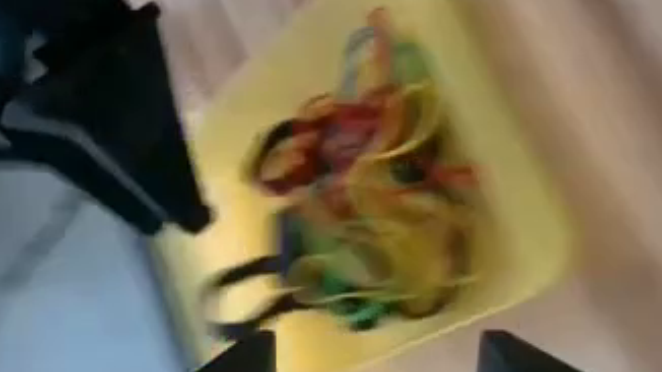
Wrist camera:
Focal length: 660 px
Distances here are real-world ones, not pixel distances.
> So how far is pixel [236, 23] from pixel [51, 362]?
about 2.833 m
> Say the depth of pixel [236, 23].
about 0.496 m
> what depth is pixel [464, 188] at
about 0.360 m
